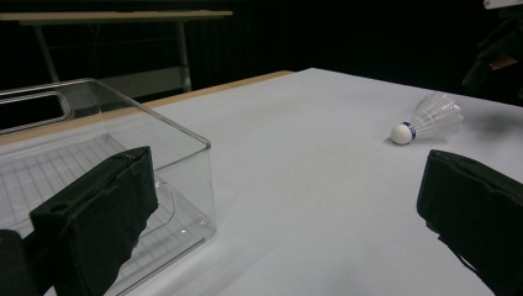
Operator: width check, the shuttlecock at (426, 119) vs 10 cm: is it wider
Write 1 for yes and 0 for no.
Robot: 0
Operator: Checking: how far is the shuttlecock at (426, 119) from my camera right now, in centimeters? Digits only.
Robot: 34.7
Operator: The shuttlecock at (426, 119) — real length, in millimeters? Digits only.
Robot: 78
